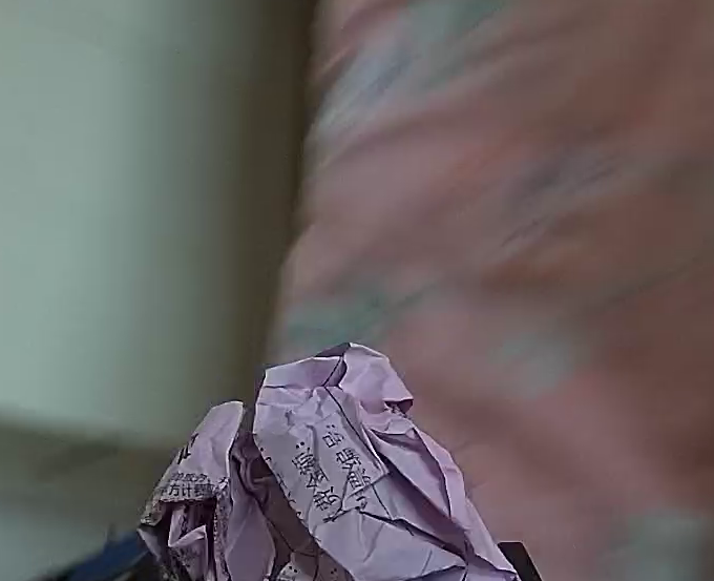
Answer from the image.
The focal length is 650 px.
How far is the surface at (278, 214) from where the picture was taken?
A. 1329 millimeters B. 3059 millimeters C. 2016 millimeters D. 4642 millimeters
A
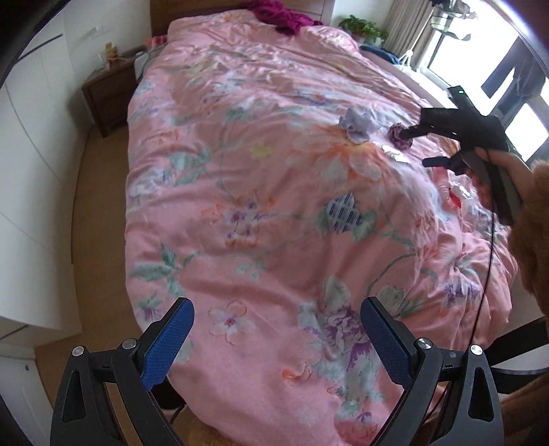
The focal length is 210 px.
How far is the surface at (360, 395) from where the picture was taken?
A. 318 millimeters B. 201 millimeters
B
